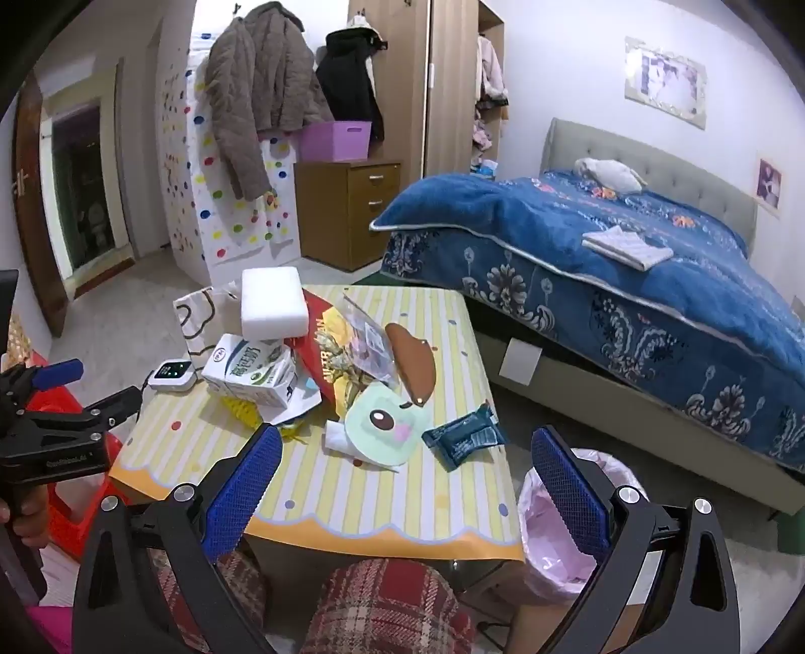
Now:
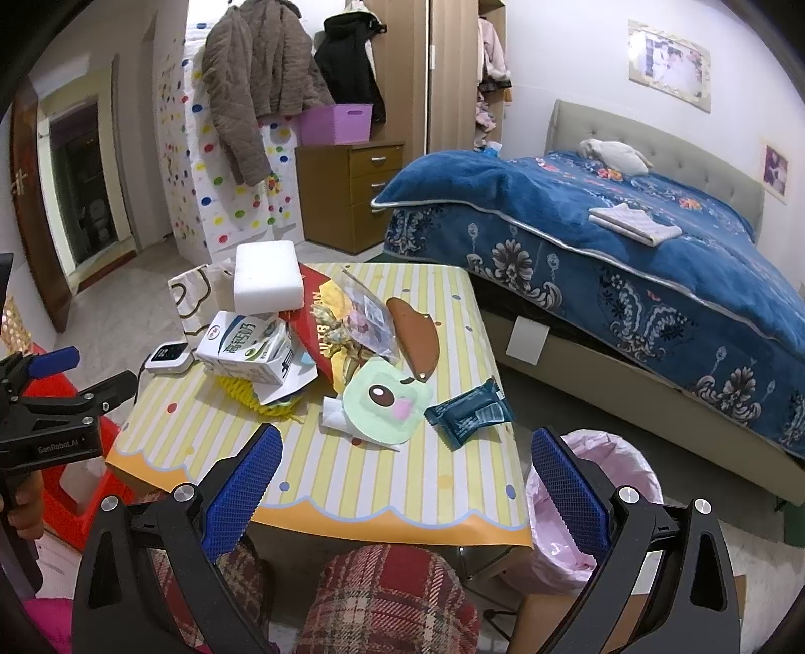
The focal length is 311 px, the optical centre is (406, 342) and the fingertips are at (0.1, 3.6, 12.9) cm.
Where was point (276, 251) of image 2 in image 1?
[281, 278]
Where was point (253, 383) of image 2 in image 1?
[258, 405]
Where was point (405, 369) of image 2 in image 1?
[404, 394]
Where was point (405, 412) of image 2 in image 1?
[404, 435]
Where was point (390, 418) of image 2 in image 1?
[390, 441]
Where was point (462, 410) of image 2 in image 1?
[458, 434]
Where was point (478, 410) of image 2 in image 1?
[473, 433]
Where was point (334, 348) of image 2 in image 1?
[337, 374]
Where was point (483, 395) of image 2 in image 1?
[477, 420]
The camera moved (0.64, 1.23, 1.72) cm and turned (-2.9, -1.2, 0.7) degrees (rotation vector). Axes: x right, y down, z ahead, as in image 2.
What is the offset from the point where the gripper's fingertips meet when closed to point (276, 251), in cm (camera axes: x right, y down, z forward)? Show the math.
Same point in image 1: (281, 278)
Lens distortion: too large to triangulate
Estimated depth ≈ 30.8 cm
Right of the camera ≈ -14.2 cm
Down from the camera ≈ -9.9 cm
From the fingertips = (right, down, depth) − fingertips = (-14.2, -9.9, 30.8) − (0.1, 3.6, 12.9) = (-14.3, -13.5, 17.9) cm
Between the fingers? no
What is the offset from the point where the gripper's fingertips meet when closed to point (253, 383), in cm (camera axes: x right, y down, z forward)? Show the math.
Same point in image 1: (258, 405)
Lens distortion: small
Corrected for the turn = (258, 405) rotated by (2.9, 1.2, -0.7) degrees = (268, 390)
Disparity in x = 268 − 253 = 15 px
Pixels from centre = 268 − 406 = -138 px
Depth = (focal length × move right − pixels from centre × move ahead) ÷ disparity = (311 × 0.64 − (-138) × 1.72) ÷ 15 = (199.04 − (-237.36)) ÷ 15 = 436.4 ÷ 15 = 29.1 cm
Right of the camera ≈ -15.8 cm
Down from the camera ≈ 4.2 cm
From the fingertips = (right, down, depth) − fingertips = (-15.8, 4.2, 29.1) − (0.1, 3.6, 12.9) = (-15.9, 0.6, 16.2) cm
Between the fingers? no
